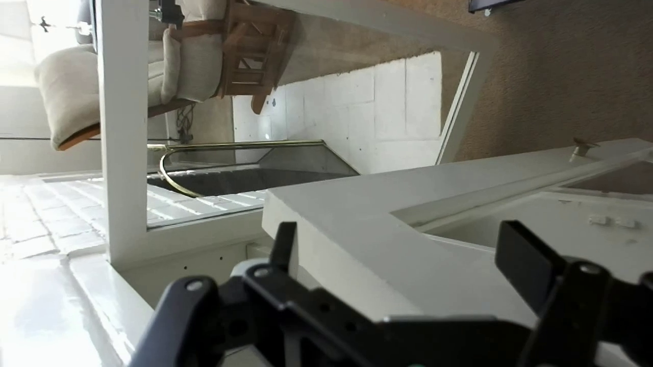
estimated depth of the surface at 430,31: 85.8 cm.
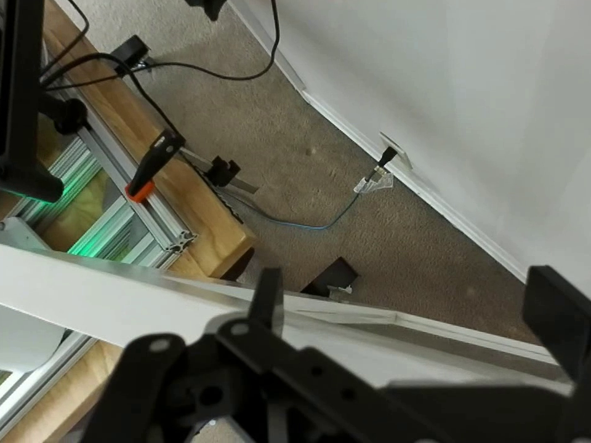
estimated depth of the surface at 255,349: 10.7 cm.
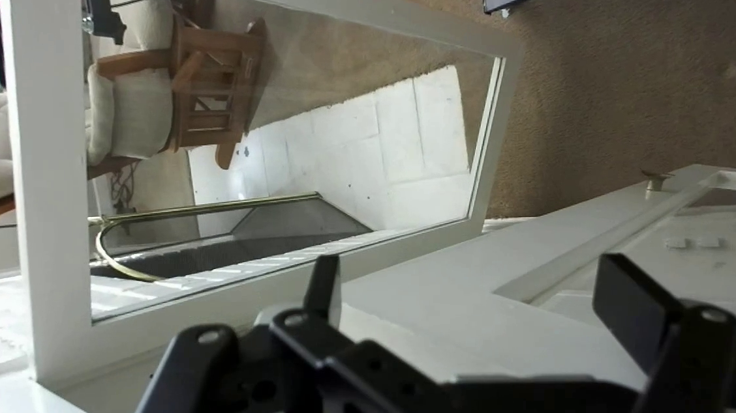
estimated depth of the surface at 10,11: 41.7 cm.
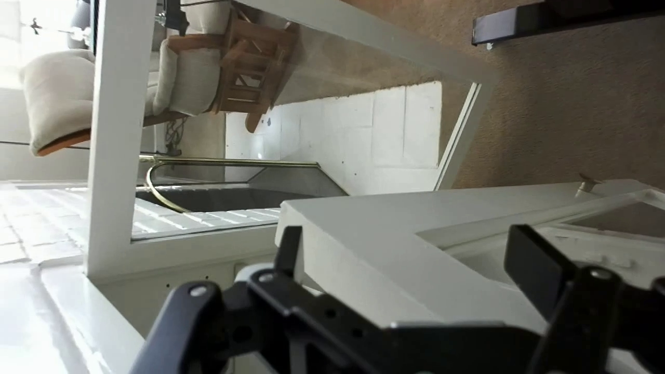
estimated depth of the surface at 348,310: 9.3 cm.
